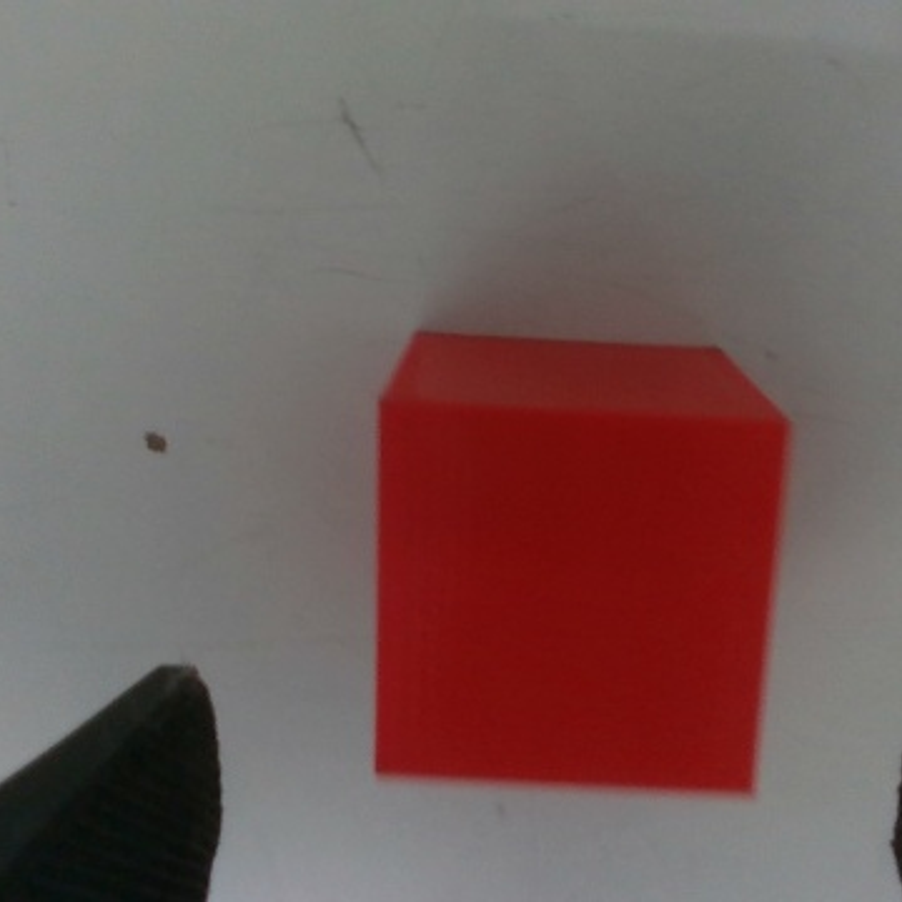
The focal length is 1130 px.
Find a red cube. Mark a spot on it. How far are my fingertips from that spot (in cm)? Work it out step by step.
Where the fingertips would meet: pixel (554, 762), depth ~ 11.9 cm
Red cube: pixel (582, 459), depth ~ 13.3 cm
Forward = object depth - fingertip depth = 13.3 - 11.9 = 1.4 cm
Right of the fingertips ~ 0.4 cm
Down from the fingertips ~ -3.2 cm
Total distance = sqrt(forward**2 + right**2 + down**2) = sqrt(1.4**2 + 0.4**2 + (-3.2)**2) = 3.5 cm
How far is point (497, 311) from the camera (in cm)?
17.5
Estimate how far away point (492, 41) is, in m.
0.166
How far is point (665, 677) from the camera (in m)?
0.141
